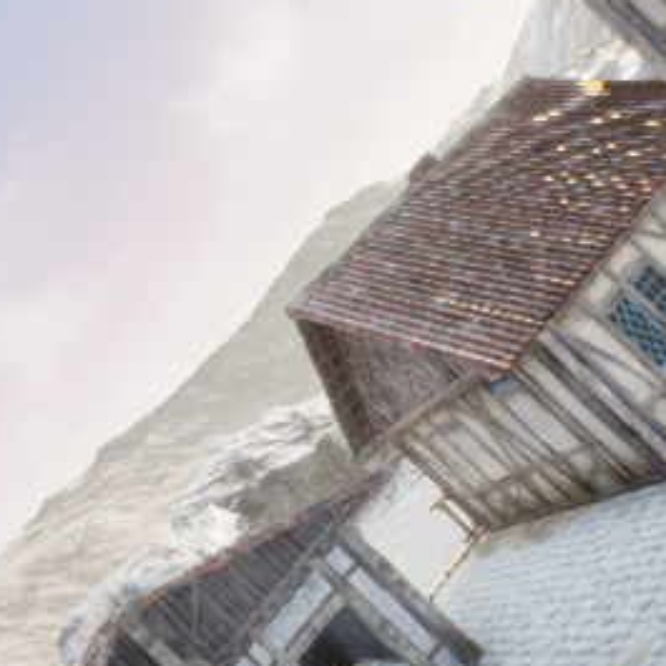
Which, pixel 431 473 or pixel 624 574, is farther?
pixel 431 473

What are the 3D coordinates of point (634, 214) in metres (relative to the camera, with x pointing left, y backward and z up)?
(-4.65, -13.11, 1.74)

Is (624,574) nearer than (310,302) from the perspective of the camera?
Yes

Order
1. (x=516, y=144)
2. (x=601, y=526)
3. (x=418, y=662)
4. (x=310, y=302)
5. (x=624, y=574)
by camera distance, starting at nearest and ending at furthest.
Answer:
(x=624, y=574) → (x=418, y=662) → (x=601, y=526) → (x=310, y=302) → (x=516, y=144)

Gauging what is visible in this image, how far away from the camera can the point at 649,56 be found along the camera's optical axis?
10715 mm

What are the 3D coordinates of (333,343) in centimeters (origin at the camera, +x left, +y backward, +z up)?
(4, -1507, -28)

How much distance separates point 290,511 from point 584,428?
20.9 metres

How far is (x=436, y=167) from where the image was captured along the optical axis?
16.2 m

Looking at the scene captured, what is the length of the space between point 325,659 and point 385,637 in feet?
19.0

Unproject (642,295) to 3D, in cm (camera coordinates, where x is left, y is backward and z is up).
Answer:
(-468, -1272, 48)

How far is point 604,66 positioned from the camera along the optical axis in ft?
171

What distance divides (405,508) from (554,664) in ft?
51.2

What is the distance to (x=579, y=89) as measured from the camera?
54.8ft

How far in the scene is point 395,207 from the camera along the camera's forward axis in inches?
610

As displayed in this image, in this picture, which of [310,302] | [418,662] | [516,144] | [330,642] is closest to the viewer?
[418,662]

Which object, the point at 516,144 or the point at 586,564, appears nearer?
the point at 586,564

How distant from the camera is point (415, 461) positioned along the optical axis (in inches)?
660

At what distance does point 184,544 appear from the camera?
3350 cm

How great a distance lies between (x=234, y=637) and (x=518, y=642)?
416 cm

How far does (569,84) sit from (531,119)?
1.30 m

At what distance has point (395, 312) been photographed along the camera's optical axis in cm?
1311

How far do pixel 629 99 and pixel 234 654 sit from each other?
40.1 feet

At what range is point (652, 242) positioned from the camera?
43.2 feet
